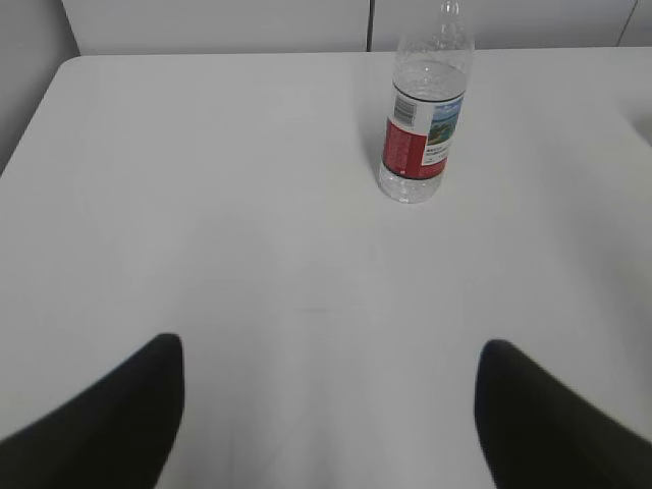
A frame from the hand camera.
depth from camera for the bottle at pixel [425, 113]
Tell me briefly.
The range from the camera to the bottle at pixel [425, 113] is 418 mm.
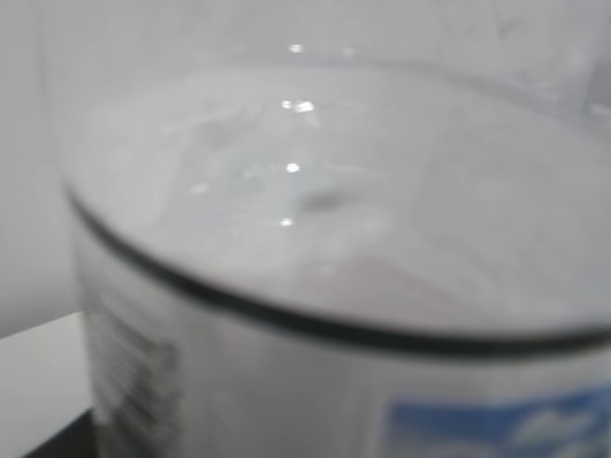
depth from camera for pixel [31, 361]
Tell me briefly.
The range from the camera to pixel [31, 361] is 255 mm.
